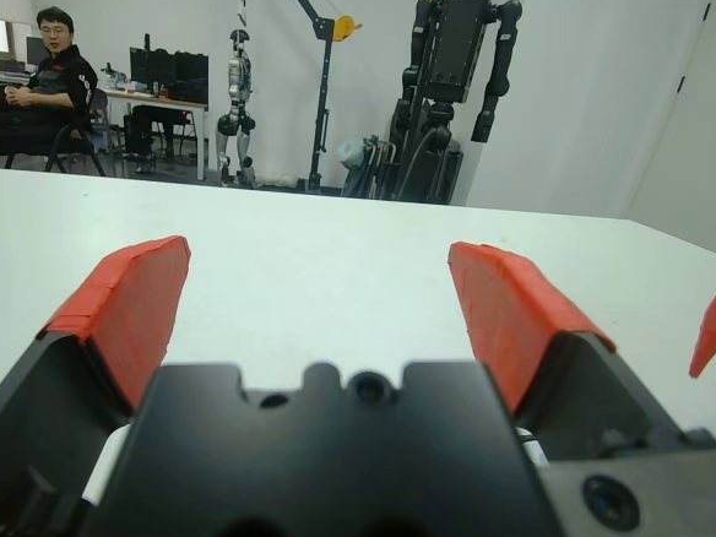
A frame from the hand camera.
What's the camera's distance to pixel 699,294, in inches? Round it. around 17in
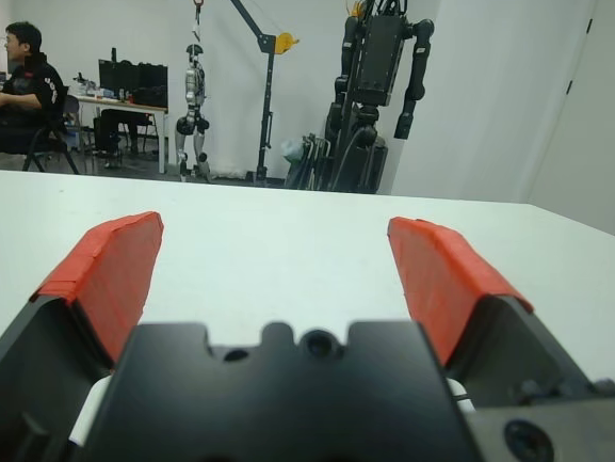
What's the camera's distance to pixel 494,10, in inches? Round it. around 96in
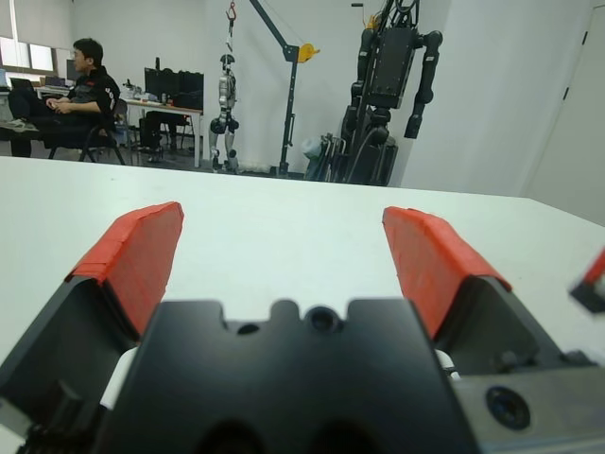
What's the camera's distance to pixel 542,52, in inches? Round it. around 86in
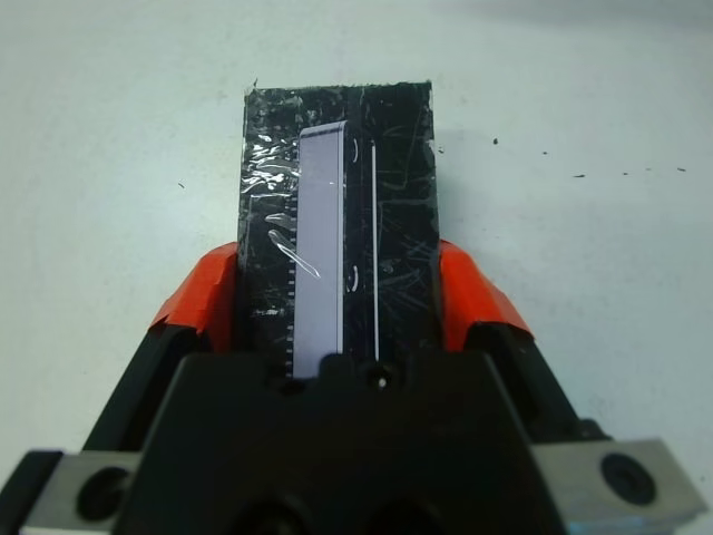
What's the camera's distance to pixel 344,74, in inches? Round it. around 7in
